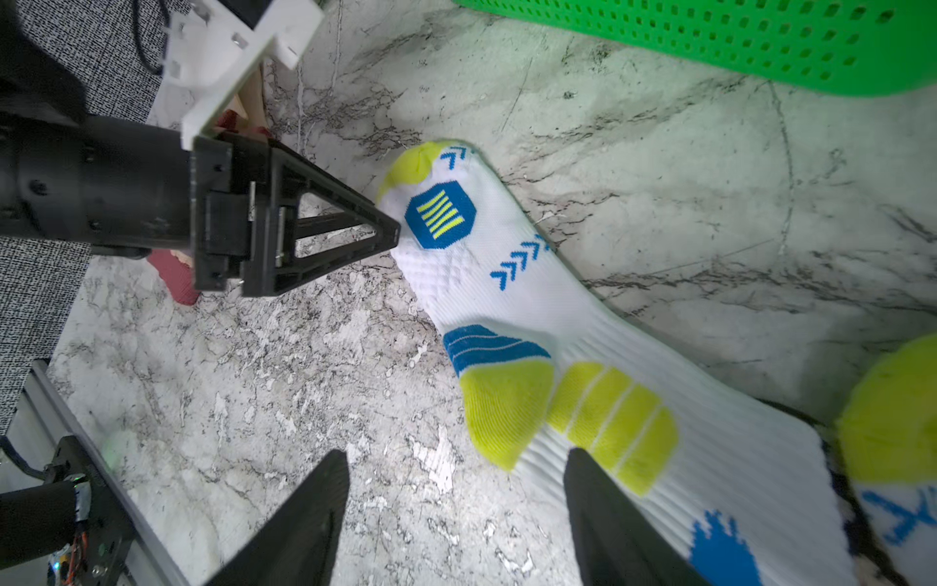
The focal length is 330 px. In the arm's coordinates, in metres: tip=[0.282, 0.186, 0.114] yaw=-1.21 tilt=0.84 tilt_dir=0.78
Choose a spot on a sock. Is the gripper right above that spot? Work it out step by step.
Sock: pixel (567, 379)
Where the gripper would land: (523, 436)
Offset right in the picture ≈ 0.022 m
Offset up in the picture ≈ 0.026 m
Picture right, in the arm's axes = (cos(yaw), sin(yaw)) = (cos(-1.21), sin(-1.21)) = (0.353, -0.936)
Picture up, in the arm's axes = (-sin(yaw), cos(yaw)) = (0.936, 0.353)
Move = offset right × picture right + offset up × picture up = 0.022 × (0.353, -0.936) + 0.026 × (0.936, 0.353) = (0.032, -0.011) m
New position = tip + move = (0.282, 0.186) + (0.032, -0.011) = (0.314, 0.175) m
Distance to move = √(0.032² + (-0.011)²) = 0.034 m
Lined up (within 0.02 m)? 0.034 ≥ 0.02, so no
